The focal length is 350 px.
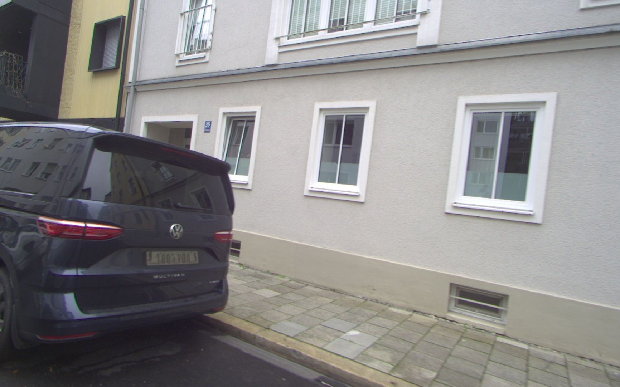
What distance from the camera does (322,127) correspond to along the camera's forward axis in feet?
20.4

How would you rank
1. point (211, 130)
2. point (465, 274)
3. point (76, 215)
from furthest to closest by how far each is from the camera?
point (211, 130), point (465, 274), point (76, 215)

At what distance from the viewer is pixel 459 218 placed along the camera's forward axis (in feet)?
16.0

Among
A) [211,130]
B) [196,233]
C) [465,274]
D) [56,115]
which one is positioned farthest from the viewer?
[56,115]

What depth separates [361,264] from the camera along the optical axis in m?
5.54

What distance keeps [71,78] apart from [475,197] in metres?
12.2

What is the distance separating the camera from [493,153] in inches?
211

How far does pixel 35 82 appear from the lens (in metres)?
10.9

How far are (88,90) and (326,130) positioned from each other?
326 inches

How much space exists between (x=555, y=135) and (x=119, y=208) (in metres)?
4.85

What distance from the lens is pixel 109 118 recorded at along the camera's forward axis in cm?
992

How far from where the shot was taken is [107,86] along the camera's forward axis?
33.1 feet

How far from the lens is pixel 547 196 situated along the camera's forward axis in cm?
434

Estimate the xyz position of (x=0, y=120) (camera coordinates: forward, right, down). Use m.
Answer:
(14.11, -12.14, -2.74)

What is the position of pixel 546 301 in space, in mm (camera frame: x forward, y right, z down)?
(4229, 2887, 1265)

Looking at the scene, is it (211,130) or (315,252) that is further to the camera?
(211,130)

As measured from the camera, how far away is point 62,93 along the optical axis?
11.5m

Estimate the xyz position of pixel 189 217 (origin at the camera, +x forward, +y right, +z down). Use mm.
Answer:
(3240, -1104, 213)

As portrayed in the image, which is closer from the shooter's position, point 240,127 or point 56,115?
point 240,127

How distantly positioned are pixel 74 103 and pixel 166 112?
15.0 ft

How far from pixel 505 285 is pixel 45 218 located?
4931 mm

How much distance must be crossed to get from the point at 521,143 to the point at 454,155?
480 centimetres

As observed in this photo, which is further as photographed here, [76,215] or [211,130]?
[211,130]
